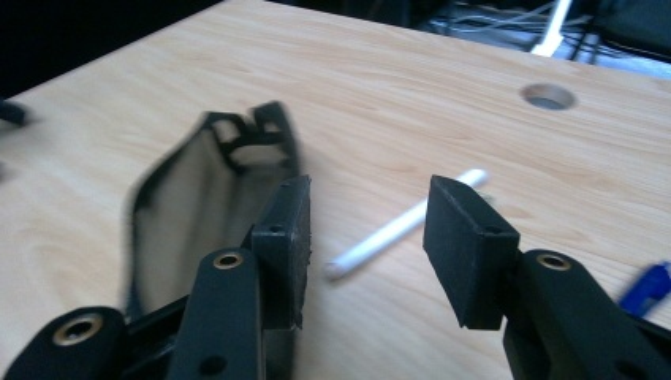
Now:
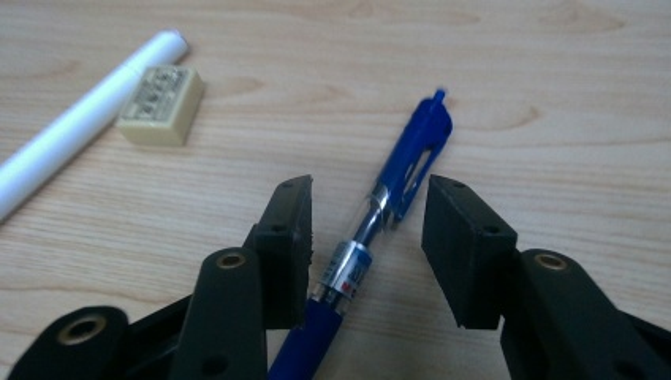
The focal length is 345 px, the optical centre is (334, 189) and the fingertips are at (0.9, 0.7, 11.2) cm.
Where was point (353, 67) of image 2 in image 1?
[595, 223]
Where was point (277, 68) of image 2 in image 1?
[540, 208]
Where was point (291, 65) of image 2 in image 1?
[550, 209]
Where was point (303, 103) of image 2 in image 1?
[557, 237]
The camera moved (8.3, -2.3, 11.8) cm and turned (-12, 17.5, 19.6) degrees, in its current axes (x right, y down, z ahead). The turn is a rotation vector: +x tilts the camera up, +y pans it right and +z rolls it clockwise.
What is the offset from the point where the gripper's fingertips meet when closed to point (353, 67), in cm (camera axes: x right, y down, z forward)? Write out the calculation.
Match in image 1: (595, 223)
Lens distortion: small
Corrected for the turn = (595, 223) rotated by (12, -17.5, -19.6) degrees = (448, 90)
Disparity in x = 448 - 353 = 95 px
Pixels from centre = 448 - 334 = 114 px
Depth = (focal length * move right - pixels from centre * move ahead) / disparity = (345 * 8.3 - 114 * 11.8) / 95 = (2863.5 - 1345.2) / 95 = 1518.3 / 95 = 16.0 cm
Right of the camera = (x - centre x) * depth / focal length = (353 - 334) * 16.0 / 345 = 0.9 cm
Down from the camera = (y - centre y) * depth / focal length = (67 - 189) * 16.0 / 345 = -5.7 cm
From the fingertips = (right, down, depth) - fingertips = (0.9, -5.7, 16.0) - (0.9, 0.7, 11.2) = (0.0, -6.4, 4.8) cm
Between the fingers? no
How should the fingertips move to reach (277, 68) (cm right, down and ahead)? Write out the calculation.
Match in image 1: (540, 208)
Lens distortion: small
Corrected for the turn = (540, 208) rotated by (12, -17.5, -19.6) degrees = (404, 91)
Disparity in x = 404 - 277 = 127 px
Pixels from centre = 404 - 334 = 70 px
Depth = (focal length * move right - pixels from centre * move ahead) / disparity = (345 * 8.3 - 70 * 11.8) / 127 = (2863.5 - 826) / 127 = 2037.5 / 127 = 16.0 cm
Right of the camera = (x - centre x) * depth / focal length = (277 - 334) * 16.0 / 345 = -2.6 cm
Down from the camera = (y - centre y) * depth / focal length = (68 - 189) * 16.0 / 345 = -5.6 cm
From the fingertips = (right, down, depth) - fingertips = (-2.6, -5.6, 16.0) - (0.9, 0.7, 11.2) = (-3.5, -6.3, 4.8) cm
Between the fingers? no
